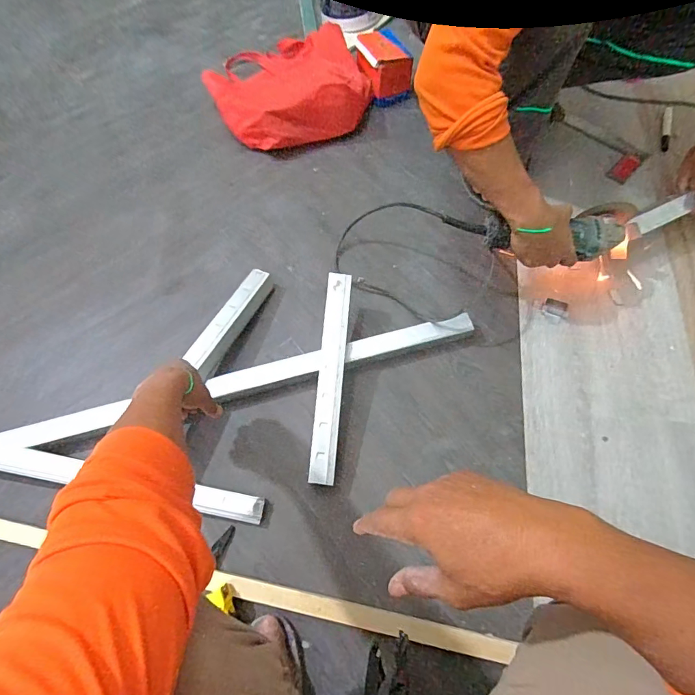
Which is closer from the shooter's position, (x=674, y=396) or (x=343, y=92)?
(x=674, y=396)

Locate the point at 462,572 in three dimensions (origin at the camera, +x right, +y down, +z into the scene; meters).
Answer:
(0.076, 0.148, 0.281)

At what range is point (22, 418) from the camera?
2.467 feet

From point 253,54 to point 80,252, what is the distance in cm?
69.3

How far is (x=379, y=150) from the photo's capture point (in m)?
0.99

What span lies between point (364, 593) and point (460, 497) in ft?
1.37

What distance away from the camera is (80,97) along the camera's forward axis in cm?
107.9

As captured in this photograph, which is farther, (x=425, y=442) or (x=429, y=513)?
(x=425, y=442)

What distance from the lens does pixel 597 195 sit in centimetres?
92.9

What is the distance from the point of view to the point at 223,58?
114.7 cm

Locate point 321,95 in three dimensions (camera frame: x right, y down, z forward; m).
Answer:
(-0.055, -0.523, 0.884)

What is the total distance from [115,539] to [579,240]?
734 millimetres

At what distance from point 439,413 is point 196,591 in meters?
0.52

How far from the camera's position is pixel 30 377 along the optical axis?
2.560 feet

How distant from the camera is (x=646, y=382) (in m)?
0.75

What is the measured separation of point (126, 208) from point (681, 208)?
1.10 m

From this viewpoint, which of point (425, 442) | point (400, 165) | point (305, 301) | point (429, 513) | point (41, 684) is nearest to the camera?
point (41, 684)

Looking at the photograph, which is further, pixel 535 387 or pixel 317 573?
pixel 535 387

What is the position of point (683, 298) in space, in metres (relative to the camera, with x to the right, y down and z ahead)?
(0.643, -0.093, 0.815)

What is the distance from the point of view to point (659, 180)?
0.93 meters

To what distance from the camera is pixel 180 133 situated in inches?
40.29

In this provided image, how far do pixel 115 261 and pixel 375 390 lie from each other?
60.3 centimetres

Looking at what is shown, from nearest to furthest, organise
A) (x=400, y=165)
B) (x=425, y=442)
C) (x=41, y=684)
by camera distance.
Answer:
(x=41, y=684) → (x=425, y=442) → (x=400, y=165)
